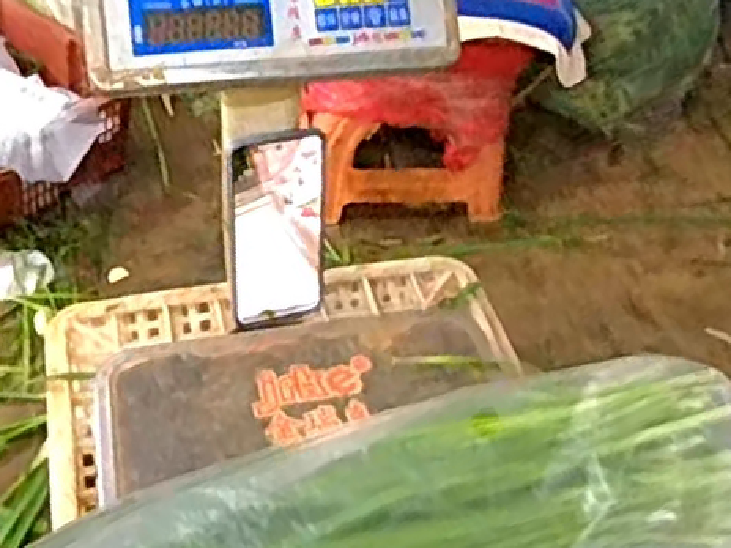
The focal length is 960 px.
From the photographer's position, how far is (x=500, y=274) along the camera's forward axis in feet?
3.681

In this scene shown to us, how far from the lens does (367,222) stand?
3.782 feet

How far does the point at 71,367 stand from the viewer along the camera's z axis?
2.573 ft

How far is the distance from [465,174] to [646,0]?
0.943ft

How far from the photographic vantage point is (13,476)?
34.41 inches

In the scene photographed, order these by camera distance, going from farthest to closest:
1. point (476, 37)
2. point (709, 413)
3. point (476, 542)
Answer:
point (476, 37)
point (709, 413)
point (476, 542)

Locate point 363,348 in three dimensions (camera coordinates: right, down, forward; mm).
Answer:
(-4, 54, 713)

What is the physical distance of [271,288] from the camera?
75.1 centimetres

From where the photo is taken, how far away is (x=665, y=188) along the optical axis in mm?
1260

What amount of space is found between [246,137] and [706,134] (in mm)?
837

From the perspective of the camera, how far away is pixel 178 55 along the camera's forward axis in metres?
0.582

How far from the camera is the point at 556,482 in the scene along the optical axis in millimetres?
507

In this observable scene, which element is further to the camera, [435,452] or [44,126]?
[44,126]

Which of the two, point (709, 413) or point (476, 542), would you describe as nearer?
point (476, 542)

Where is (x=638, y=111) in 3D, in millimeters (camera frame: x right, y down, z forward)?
(346, -211, 1260)

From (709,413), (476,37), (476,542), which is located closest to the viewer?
(476,542)

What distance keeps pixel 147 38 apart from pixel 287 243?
0.695ft

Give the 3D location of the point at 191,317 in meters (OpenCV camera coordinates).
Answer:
(-0.155, 0.038, 0.839)

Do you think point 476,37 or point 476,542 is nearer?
point 476,542

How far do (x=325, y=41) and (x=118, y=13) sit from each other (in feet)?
0.426

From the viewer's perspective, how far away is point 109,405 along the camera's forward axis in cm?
65.9

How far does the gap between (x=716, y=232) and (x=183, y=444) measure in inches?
30.96

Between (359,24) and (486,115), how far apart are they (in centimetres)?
49.2
